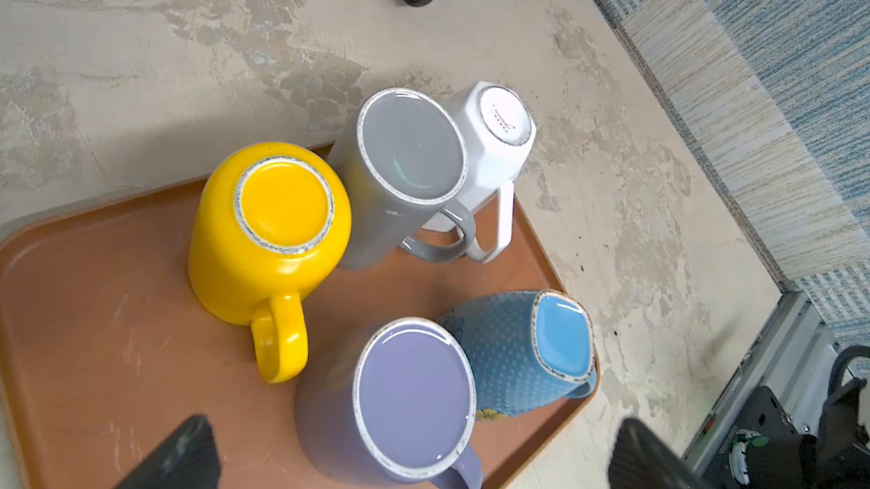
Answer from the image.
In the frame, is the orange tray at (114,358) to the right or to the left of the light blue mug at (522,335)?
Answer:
left
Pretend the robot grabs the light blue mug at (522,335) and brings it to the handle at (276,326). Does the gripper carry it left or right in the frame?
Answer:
left
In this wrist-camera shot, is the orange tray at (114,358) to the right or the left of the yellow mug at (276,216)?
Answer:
left
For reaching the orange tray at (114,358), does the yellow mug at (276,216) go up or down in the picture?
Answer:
down
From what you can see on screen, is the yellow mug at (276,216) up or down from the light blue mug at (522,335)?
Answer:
up
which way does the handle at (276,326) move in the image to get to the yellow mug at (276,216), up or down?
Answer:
up
